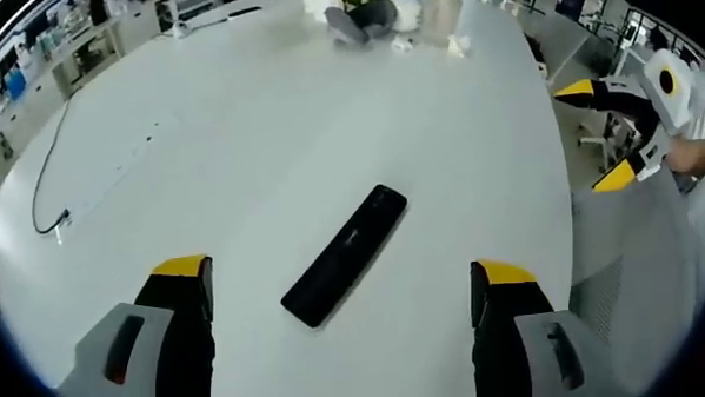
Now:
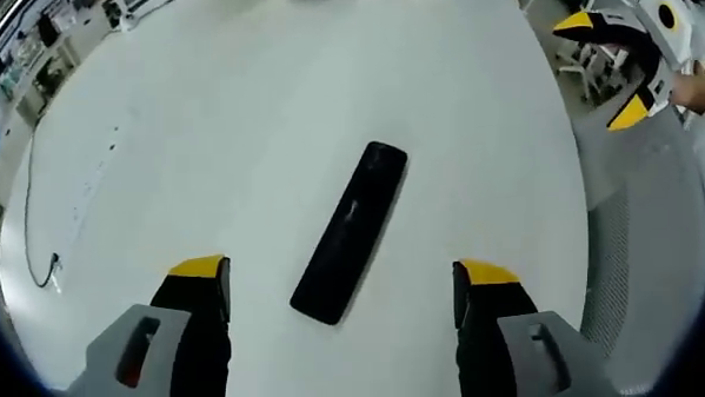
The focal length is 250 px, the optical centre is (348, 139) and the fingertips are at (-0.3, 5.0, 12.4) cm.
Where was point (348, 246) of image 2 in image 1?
[343, 264]
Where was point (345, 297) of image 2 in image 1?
[330, 305]
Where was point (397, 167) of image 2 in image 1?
[397, 208]
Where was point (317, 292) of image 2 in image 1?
[306, 297]
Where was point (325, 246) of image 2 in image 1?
[322, 261]
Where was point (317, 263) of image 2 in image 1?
[312, 273]
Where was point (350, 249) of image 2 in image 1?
[343, 267]
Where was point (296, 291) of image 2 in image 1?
[288, 293]
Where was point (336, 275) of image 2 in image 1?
[326, 285]
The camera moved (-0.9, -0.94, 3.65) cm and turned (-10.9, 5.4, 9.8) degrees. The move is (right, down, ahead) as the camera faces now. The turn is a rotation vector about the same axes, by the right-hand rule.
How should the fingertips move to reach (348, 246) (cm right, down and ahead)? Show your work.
In image 1: (343, 264)
Lens distortion: too large to triangulate
Estimated depth ≈ 16.7 cm
Right of the camera ≈ 0.0 cm
Down from the camera ≈ 7.6 cm
From the fingertips = (right, down, depth) − fingertips = (0.0, 7.6, 16.7) − (-0.3, 5.0, 12.4) = (0.3, 2.6, 4.3) cm
Between the fingers? no
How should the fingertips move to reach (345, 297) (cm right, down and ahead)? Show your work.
In image 1: (330, 305)
Lens distortion: too large to triangulate
Estimated depth ≈ 14.8 cm
Right of the camera ≈ -0.2 cm
Down from the camera ≈ 10.9 cm
From the fingertips = (right, down, depth) − fingertips = (-0.2, 10.9, 14.8) − (-0.3, 5.0, 12.4) = (0.1, 5.9, 2.4) cm
Between the fingers? no
